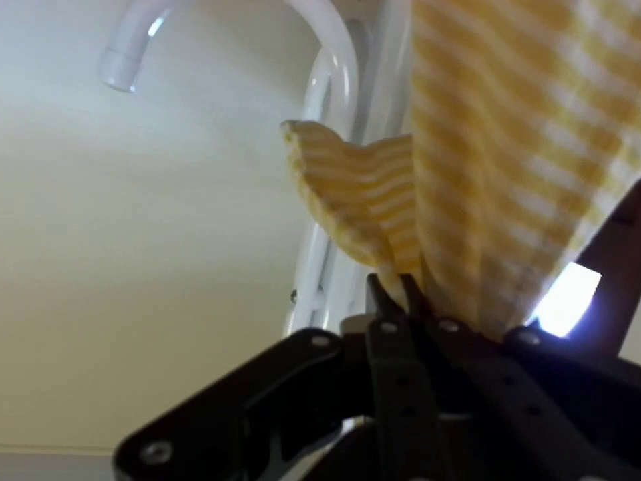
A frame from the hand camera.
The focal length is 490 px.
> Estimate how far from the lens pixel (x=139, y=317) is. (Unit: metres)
1.33 meters
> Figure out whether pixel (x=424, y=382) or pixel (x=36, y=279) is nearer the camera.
pixel (x=424, y=382)
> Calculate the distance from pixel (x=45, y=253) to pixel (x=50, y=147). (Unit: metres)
0.27 meters
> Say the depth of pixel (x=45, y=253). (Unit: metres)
1.24 meters
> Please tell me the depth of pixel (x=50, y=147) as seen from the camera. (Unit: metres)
1.23 meters
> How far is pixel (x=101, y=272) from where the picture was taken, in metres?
1.29 meters
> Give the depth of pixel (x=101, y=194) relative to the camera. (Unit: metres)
1.27 meters
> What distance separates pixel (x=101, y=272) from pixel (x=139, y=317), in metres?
0.16 meters
